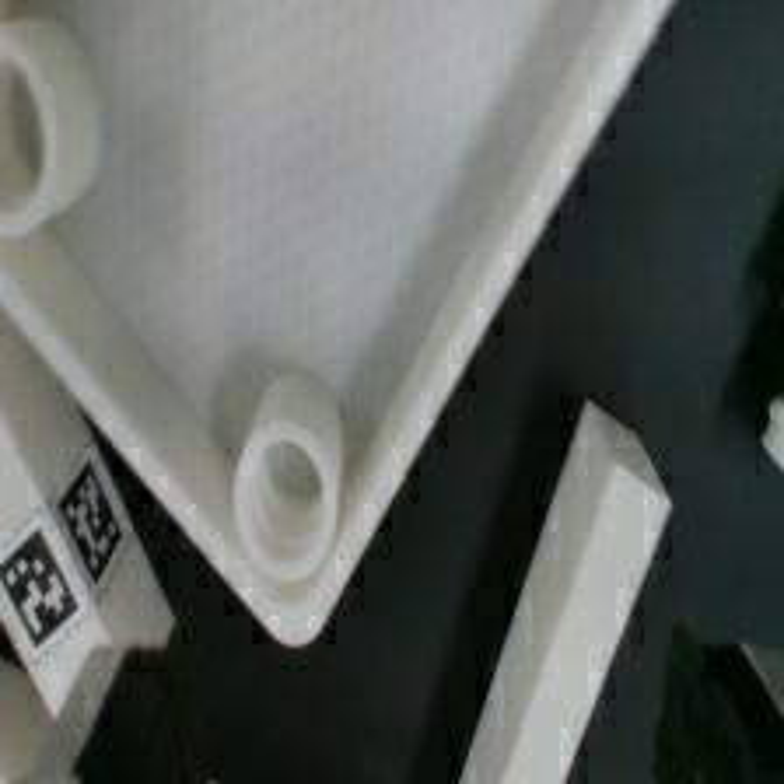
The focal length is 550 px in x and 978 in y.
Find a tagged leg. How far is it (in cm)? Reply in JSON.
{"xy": [57, 561], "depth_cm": 18.8}
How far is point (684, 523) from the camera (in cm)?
21.2
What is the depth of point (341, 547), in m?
0.18
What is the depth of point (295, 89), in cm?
18.0
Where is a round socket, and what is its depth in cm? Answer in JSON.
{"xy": [285, 470], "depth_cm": 20.6}
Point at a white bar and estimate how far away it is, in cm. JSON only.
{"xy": [582, 614], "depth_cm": 18.8}
